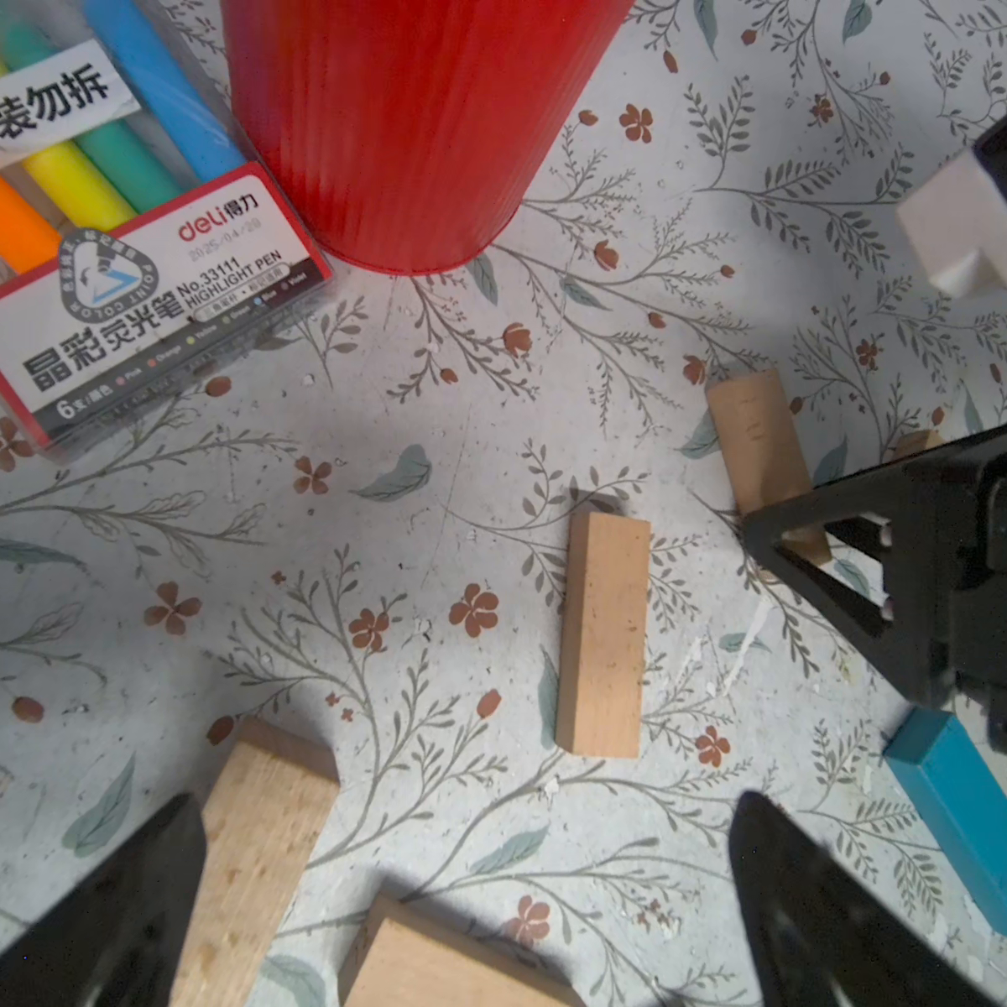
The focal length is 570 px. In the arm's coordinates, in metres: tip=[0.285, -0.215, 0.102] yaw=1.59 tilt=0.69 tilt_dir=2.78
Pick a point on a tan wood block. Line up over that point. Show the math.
Tan wood block: at (607, 557)
Going straight down, the gripper lands at: (378, 724)
Gap right in the picture ≈ 0.075 m
Gap up in the picture ≈ 0.049 m
Picture right, in the arm's axes = (cos(yaw), sin(yaw)) = (cos(1.59), sin(1.59)) = (-0.019, 1.000)
Picture up, in the arm's axes = (-sin(yaw), cos(yaw)) = (-1.000, -0.019)
Move = gap right × picture right + gap up × picture up = 0.075 × (-0.019, 1.000) + 0.049 × (-1.000, -0.019) = (-0.050, 0.074) m
Target = tip + move = (0.285, -0.215) + (-0.050, 0.074) = (0.235, -0.141) m
Distance to move = √((-0.050)² + 0.074²) = 0.089 m
Lined up to begin with (within 0.02 m)? 0.089 ≥ 0.02, so no
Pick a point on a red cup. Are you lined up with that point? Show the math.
Red cup: at (400, 102)
Going straight down, the gripper lands at: (378, 724)
Gap right in the picture ≈ -0.008 m (measured in the arm's xy plane; from this camera angle, the point appears right of the landing spot)
Gap up in the picture ≈ 0.141 m
Picture right, in the arm's axes = (cos(yaw), sin(yaw)) = (cos(1.59), sin(1.59)) = (-0.019, 1.000)
Picture up, in the arm's axes = (-sin(yaw), cos(yaw)) = (-1.000, -0.019)
Move = gap right × picture right + gap up × picture up = -0.008 × (-0.019, 1.000) + 0.141 × (-1.000, -0.019) = (-0.141, -0.011) m
Target = tip + move = (0.285, -0.215) + (-0.141, -0.011) = (0.144, -0.226) m
Distance to move = √((-0.141)² + (-0.011)²) = 0.141 m
Lined up (within 0.02 m)? 0.141 ≥ 0.02, so no
